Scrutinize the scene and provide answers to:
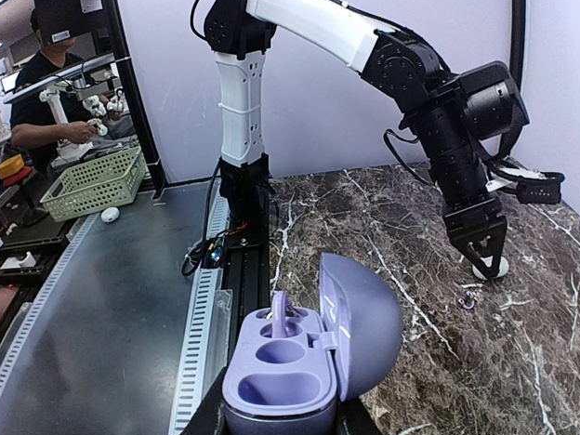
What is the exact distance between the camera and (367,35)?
0.915 feet

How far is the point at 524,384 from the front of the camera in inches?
11.43

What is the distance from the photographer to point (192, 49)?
0.637 meters

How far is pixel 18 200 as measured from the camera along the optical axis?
2634 mm

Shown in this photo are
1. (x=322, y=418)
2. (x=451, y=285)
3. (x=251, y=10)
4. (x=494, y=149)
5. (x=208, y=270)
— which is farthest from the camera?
(x=494, y=149)

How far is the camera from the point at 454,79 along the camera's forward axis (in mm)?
267

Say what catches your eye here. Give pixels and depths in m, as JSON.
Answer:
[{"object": "case", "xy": [297, 366], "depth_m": 0.074}]

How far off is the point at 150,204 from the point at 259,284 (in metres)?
0.420

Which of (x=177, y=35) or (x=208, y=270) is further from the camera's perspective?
(x=177, y=35)

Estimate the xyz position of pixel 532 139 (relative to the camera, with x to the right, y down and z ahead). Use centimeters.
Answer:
(67.6, -21.5, 69.3)

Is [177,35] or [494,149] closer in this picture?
[177,35]

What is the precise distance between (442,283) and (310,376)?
45.3cm

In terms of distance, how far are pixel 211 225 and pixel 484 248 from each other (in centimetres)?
50.7

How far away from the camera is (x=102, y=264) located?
1.887 ft

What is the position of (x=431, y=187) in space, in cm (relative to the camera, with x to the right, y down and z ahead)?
(32.4, -6.9, 67.6)

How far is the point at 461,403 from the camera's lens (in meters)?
0.295

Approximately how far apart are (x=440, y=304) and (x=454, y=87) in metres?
0.304

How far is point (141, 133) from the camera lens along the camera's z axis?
2.365 ft
